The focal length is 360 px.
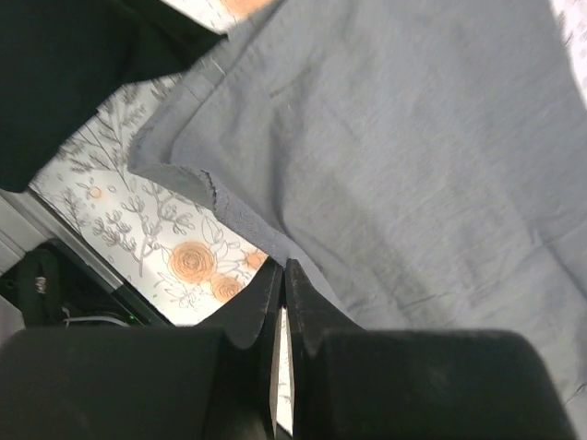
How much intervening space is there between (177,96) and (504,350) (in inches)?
10.98

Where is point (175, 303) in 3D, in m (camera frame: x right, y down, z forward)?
(-0.106, 0.076, 0.324)

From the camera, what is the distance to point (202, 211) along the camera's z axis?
30.0 cm

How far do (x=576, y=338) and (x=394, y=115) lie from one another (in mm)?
326

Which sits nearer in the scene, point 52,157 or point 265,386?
point 265,386

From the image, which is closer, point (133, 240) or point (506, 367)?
point (506, 367)

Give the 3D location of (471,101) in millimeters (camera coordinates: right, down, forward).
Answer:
(146, -98, 298)

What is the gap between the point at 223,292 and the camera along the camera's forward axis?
326 mm

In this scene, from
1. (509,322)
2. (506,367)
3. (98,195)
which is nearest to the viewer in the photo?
(506,367)

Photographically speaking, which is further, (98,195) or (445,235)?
(445,235)

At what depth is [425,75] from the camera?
288 millimetres

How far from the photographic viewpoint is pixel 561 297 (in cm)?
37.5

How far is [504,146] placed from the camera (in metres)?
0.314

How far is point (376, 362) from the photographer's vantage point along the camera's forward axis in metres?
0.032

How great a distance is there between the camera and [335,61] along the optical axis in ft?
0.909

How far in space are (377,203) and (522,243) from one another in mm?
157

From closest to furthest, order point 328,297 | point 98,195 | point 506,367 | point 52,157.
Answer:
point 506,367 < point 52,157 < point 98,195 < point 328,297

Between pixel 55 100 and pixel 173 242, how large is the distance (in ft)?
0.437

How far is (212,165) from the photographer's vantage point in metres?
0.284

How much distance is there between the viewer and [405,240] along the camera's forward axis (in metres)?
0.327

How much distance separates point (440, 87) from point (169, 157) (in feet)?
0.732

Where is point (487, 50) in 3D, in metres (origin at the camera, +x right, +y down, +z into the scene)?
(0.154, -0.135, 0.289)

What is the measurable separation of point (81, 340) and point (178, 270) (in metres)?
0.295
